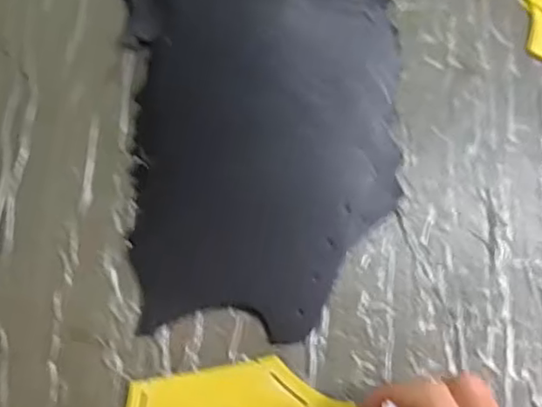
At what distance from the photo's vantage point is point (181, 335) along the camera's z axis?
1.124ft

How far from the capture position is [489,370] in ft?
1.163

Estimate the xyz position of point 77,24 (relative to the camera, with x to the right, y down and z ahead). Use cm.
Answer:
(-12.4, -11.3, 39.6)

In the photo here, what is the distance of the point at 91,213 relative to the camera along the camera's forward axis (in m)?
0.360

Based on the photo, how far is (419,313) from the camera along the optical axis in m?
0.360

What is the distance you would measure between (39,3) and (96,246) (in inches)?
6.48

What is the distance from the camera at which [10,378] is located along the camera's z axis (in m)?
0.326

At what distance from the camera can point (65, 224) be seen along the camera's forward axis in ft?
1.170

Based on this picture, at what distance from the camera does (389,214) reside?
0.375m

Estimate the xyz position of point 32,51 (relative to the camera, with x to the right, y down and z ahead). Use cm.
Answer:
(-15.0, -9.4, 38.6)

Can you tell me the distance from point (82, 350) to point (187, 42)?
0.617 ft

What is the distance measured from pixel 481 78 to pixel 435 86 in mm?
29

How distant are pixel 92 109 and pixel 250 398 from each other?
0.193 meters

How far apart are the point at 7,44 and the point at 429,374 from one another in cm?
31.6

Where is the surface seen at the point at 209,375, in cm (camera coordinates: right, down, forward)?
(-3.4, 9.3, 33.8)

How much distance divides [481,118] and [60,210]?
10.15 inches

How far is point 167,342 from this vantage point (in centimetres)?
34.1

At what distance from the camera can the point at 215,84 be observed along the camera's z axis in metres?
0.366
